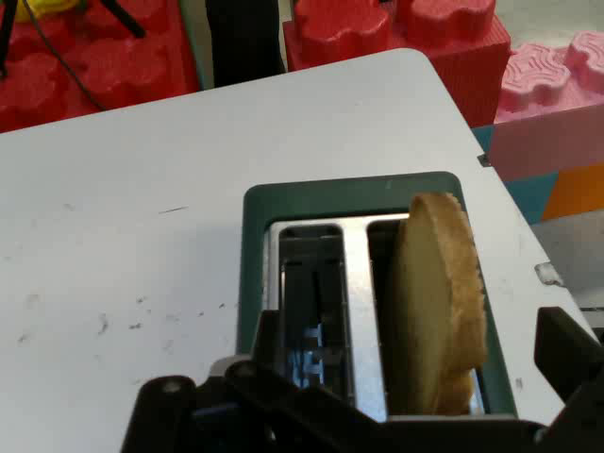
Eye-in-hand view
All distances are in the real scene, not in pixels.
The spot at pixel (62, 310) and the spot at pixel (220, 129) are 24.6 centimeters apart.
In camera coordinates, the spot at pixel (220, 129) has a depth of 62.0 centimeters.
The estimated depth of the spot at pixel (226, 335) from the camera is 46.4 centimeters.
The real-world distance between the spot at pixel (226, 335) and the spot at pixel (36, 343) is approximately 16.0 centimeters.
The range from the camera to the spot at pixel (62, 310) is 49.5 centimeters.
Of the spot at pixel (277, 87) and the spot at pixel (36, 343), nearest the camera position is the spot at pixel (36, 343).
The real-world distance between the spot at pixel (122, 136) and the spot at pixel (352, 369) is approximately 45.5 centimeters.
